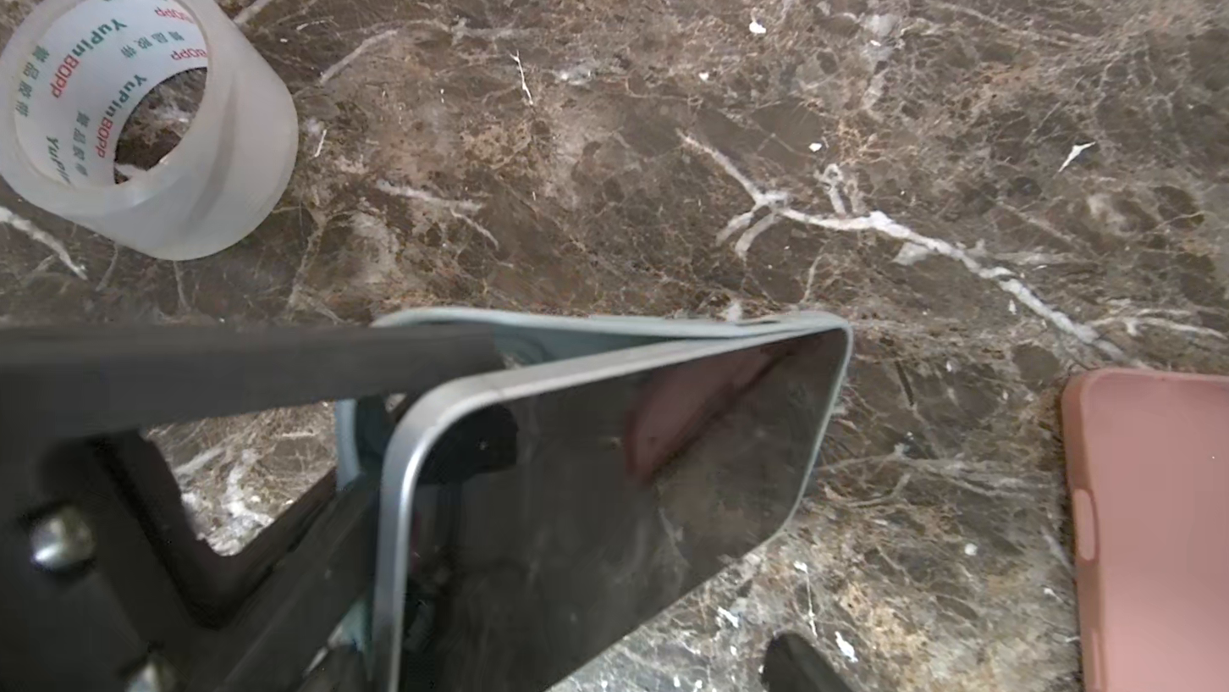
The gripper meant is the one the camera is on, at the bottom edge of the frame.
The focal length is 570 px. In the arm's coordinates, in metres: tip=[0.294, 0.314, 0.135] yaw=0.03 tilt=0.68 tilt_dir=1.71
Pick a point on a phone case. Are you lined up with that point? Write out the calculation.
Phone case: pixel (1205, 605)
Spot straight below the gripper: (582, 631)
Gap right in the picture: about 0.208 m
Gap up in the picture: about -0.009 m (measured in the arm's xy plane; from this camera angle, the point appears above the landing spot)
Picture right, in the arm's axes = (cos(yaw), sin(yaw)) = (cos(0.03), sin(0.03)) = (1.000, 0.030)
Picture up, in the arm's axes = (-sin(yaw), cos(yaw)) = (-0.030, 1.000)
Move = gap right * picture right + gap up * picture up = 0.208 * (1.000, 0.030) + (-0.009) * (-0.030, 1.000) = (0.208, -0.003) m
New position = tip + move = (0.294, 0.314) + (0.208, -0.003) = (0.502, 0.311) m
Length of the move = sqrt(0.208^2 + (-0.003)^2) = 0.208 m
Lined up (within 0.02 m)? 0.208 >= 0.02, so no
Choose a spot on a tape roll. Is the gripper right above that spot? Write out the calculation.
Tape roll: pixel (133, 22)
Spot straight below the gripper: (582, 631)
Gap right in the picture: about -0.189 m
Gap up in the picture: about 0.200 m
Picture right, in the arm's axes = (cos(yaw), sin(yaw)) = (cos(0.03), sin(0.03)) = (1.000, 0.030)
Picture up, in the arm's axes = (-sin(yaw), cos(yaw)) = (-0.030, 1.000)
Move = gap right * picture right + gap up * picture up = -0.189 * (1.000, 0.030) + 0.200 * (-0.030, 1.000) = (-0.195, 0.194) m
New position = tip + move = (0.294, 0.314) + (-0.195, 0.194) = (0.099, 0.508) m
Length of the move = sqrt((-0.195)^2 + 0.194^2) = 0.275 m
Lined up (within 0.02 m)? 0.275 >= 0.02, so no
